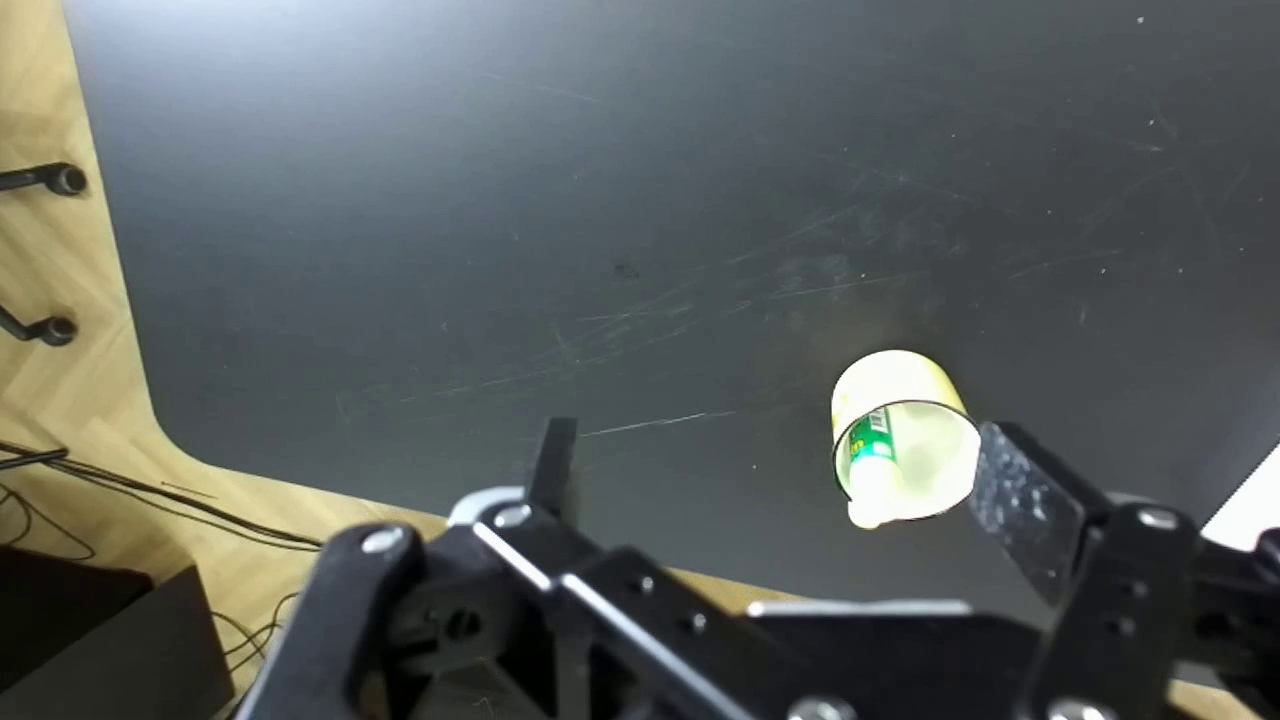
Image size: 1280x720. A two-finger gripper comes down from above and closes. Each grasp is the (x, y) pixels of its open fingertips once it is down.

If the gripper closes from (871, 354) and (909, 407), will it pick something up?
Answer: Yes

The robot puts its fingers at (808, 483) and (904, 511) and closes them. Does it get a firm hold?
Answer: Yes

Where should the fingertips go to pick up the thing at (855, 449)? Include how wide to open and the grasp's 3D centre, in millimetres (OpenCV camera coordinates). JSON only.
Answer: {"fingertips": [[826, 465], [912, 476]], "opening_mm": 54, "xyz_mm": [147, 70, 479]}

